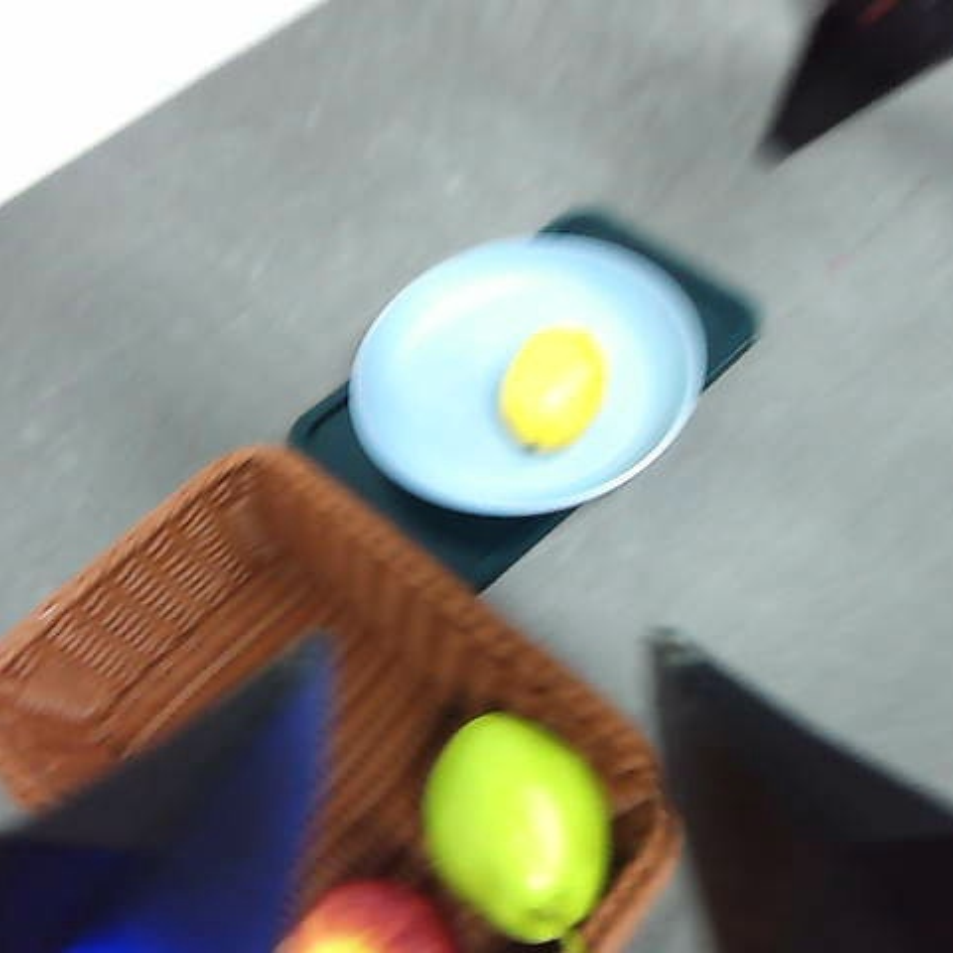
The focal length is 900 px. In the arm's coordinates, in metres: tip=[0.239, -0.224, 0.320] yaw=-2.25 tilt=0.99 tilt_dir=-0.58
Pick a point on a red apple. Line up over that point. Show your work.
Red apple: at (362, 914)
Spot straight below the gripper: (590, 938)
Error right in the picture ≈ -0.083 m
Error up in the picture ≈ 0.009 m
Picture right, in the arm's axes = (cos(yaw), sin(yaw)) = (cos(-2.25), sin(-2.25)) = (-0.628, -0.778)
Picture up, in the arm's axes = (-sin(yaw), cos(yaw)) = (0.778, -0.628)
Move = error right * picture right + error up * picture up = -0.083 * (-0.628, -0.778) + 0.009 * (0.778, -0.628) = (0.059, 0.059) m
Target = tip + move = (0.239, -0.224) + (0.059, 0.059) = (0.298, -0.165) m
Distance to move = sqrt(0.059^2 + 0.059^2) = 0.083 m
Lined up before moving (within 0.02 m)? 0.083 >= 0.02, so no
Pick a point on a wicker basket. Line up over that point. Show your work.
Wicker basket: at (261, 554)
Spot straight below the gripper: (590, 938)
Error right in the picture ≈ -0.170 m
Error up in the picture ≈ 0.201 m
Picture right, in the arm's axes = (cos(yaw), sin(yaw)) = (cos(-2.25), sin(-2.25)) = (-0.628, -0.778)
Picture up, in the arm's axes = (-sin(yaw), cos(yaw)) = (0.778, -0.628)
Move = error right * picture right + error up * picture up = -0.170 * (-0.628, -0.778) + 0.201 * (0.778, -0.628) = (0.263, 0.006) m
Target = tip + move = (0.239, -0.224) + (0.263, 0.006) = (0.502, -0.218) m
Distance to move = sqrt(0.263^2 + 0.006^2) = 0.263 m
Lined up before moving (within 0.02 m)? 0.263 >= 0.02, so no
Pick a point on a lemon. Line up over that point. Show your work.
Lemon: at (556, 378)
Spot straight below the gripper: (590, 938)
Error right in the picture ≈ 0.000 m
Error up in the picture ≈ 0.274 m
Picture right, in the arm's axes = (cos(yaw), sin(yaw)) = (cos(-2.25), sin(-2.25)) = (-0.628, -0.778)
Picture up, in the arm's axes = (-sin(yaw), cos(yaw)) = (0.778, -0.628)
Move = error right * picture right + error up * picture up = 0.000 * (-0.628, -0.778) + 0.274 * (0.778, -0.628) = (0.213, -0.172) m
Target = tip + move = (0.239, -0.224) + (0.213, -0.172) = (0.452, -0.396) m
Distance to move = sqrt(0.213^2 + (-0.172)^2) = 0.274 m
Lined up before moving (within 0.02 m)? 0.274 >= 0.02, so no
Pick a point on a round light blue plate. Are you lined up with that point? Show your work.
Round light blue plate: at (437, 352)
Spot straight below the gripper: (590, 938)
Error right in the picture ≈ -0.075 m
Error up in the picture ≈ 0.339 m
Picture right, in the arm's axes = (cos(yaw), sin(yaw)) = (cos(-2.25), sin(-2.25)) = (-0.628, -0.778)
Picture up, in the arm's axes = (-sin(yaw), cos(yaw)) = (0.778, -0.628)
Move = error right * picture right + error up * picture up = -0.075 * (-0.628, -0.778) + 0.339 * (0.778, -0.628) = (0.311, -0.155) m
Target = tip + move = (0.239, -0.224) + (0.311, -0.155) = (0.550, -0.379) m
Distance to move = sqrt(0.311^2 + (-0.155)^2) = 0.347 m
Lined up (within 0.02 m)? 0.347 >= 0.02, so no
